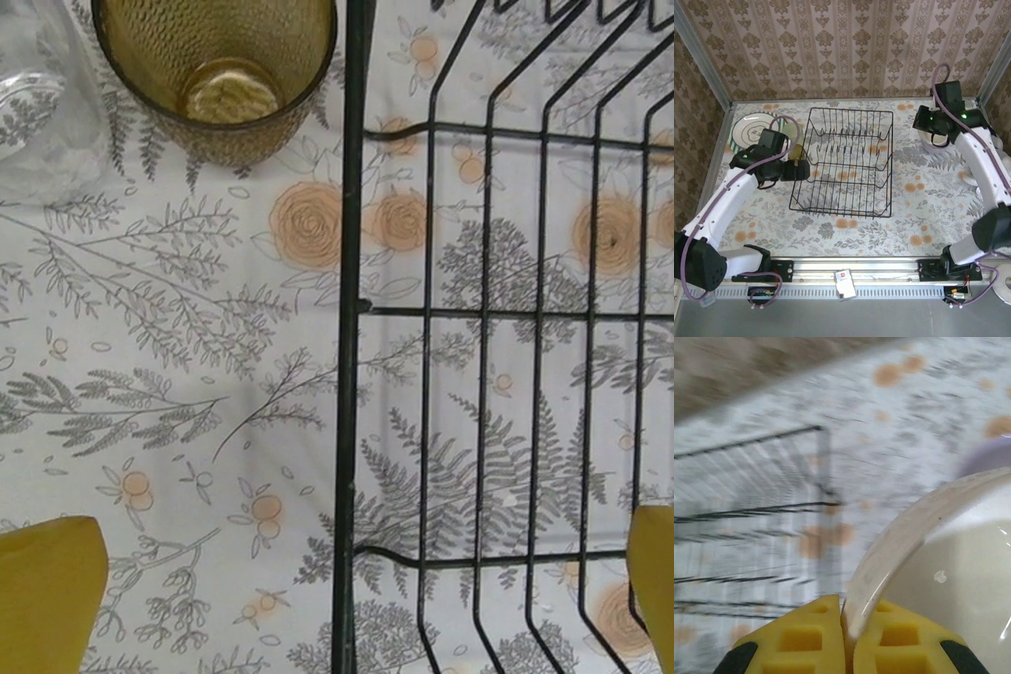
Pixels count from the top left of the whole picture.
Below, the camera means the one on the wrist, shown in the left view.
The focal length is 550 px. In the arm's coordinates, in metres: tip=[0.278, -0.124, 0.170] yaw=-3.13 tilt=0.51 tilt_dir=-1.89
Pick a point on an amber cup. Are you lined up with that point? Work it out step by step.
Amber cup: pixel (215, 64)
Going straight down, the gripper lands at: (298, 425)
Error right in the image ≈ -0.035 m
Error up in the image ≈ 0.160 m
Image right, in the arm's axes = (cos(yaw), sin(yaw)) = (cos(-3.13), sin(-3.13)) = (-1.000, -0.012)
Image up, in the arm's axes = (-sin(yaw), cos(yaw)) = (0.012, -1.000)
Move = error right × image right + error up × image up = -0.035 × (-1.000, -0.012) + 0.160 × (0.012, -1.000) = (0.037, -0.160) m
Target = tip + move = (0.278, -0.124) + (0.037, -0.160) = (0.315, -0.284) m
Length of the move = √(0.037² + (-0.160)²) = 0.164 m
Lined up (within 0.02 m)? 0.164 ≥ 0.02, so no
